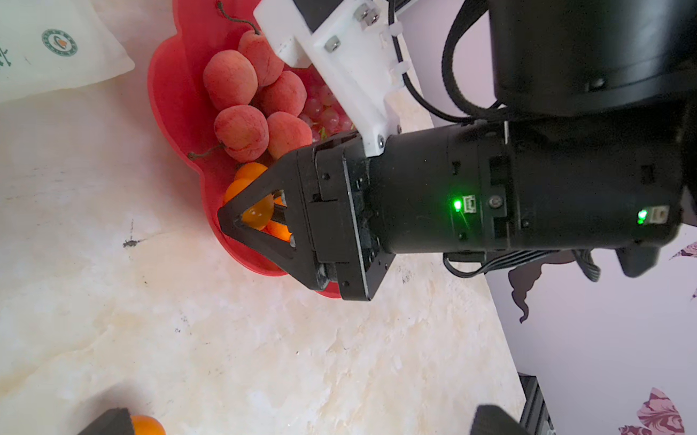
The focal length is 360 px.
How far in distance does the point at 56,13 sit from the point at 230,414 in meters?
0.259

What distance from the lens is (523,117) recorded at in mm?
150

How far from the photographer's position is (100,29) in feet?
0.708

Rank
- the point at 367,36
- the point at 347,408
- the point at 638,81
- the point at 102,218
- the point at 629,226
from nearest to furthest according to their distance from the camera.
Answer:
the point at 638,81 < the point at 629,226 < the point at 367,36 < the point at 102,218 < the point at 347,408

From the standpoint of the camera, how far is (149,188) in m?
0.223

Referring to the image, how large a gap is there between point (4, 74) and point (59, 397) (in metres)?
0.160

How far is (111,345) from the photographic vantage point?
182mm

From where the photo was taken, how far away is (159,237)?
220 millimetres

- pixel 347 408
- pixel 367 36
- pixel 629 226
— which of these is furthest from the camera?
pixel 347 408

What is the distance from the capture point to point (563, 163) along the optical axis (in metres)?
0.145

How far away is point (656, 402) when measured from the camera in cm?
64.3

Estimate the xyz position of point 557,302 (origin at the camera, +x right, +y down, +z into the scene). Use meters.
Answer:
(0.361, 0.142, 0.691)

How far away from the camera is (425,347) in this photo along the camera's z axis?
1.469 ft

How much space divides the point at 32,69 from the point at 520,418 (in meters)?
0.748

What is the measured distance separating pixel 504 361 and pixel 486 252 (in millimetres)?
554

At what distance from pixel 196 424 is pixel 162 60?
0.208 meters

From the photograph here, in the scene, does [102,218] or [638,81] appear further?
[102,218]

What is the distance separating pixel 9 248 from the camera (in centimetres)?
15.6

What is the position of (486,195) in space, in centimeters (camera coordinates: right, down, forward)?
(5.4, -0.8, 15.3)

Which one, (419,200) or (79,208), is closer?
(419,200)

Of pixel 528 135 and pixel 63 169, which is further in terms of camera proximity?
pixel 63 169

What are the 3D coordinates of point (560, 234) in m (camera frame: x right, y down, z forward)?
(0.080, 0.006, 0.151)

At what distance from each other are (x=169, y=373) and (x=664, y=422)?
779mm
